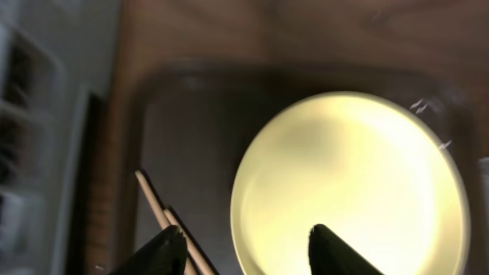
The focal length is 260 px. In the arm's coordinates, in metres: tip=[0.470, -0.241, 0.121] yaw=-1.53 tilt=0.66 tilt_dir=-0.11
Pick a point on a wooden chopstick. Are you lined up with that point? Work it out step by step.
Wooden chopstick: at (190, 274)
Going straight down, the gripper lands at: (223, 217)
Error right in the picture ≈ -0.024 m
Error up in the picture ≈ -0.042 m
Picture right, in the arm's axes = (cos(yaw), sin(yaw)) = (cos(-1.53), sin(-1.53)) = (0.041, -0.999)
Picture up, in the arm's axes = (-sin(yaw), cos(yaw)) = (0.999, 0.041)
Move = error right * picture right + error up * picture up = -0.024 * (0.041, -0.999) + (-0.042) * (0.999, 0.041) = (-0.043, 0.022) m
New position = tip + move = (0.470, -0.241) + (-0.043, 0.022) = (0.427, -0.219) m
Distance to move = sqrt((-0.043)^2 + 0.022^2) = 0.048 m
Lined up (within 0.02 m)? 0.048 >= 0.02, so no
